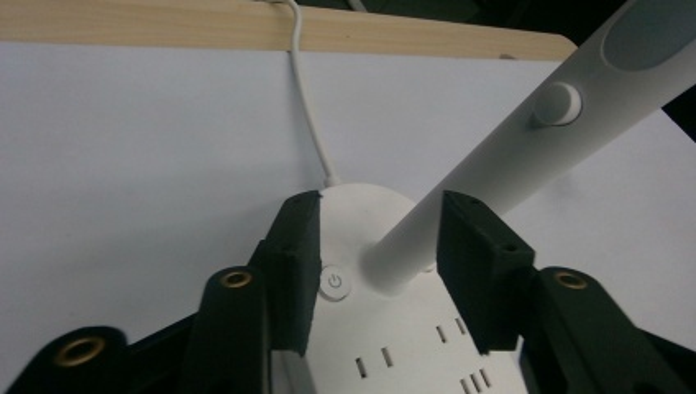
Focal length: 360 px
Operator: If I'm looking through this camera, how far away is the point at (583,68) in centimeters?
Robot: 7.9 cm
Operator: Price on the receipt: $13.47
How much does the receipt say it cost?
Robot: The receipt says it cost $13.47.
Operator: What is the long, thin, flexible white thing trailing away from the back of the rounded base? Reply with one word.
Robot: Cable
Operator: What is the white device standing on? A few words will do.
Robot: A white sheet over wood
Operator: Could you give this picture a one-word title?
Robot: Gripping
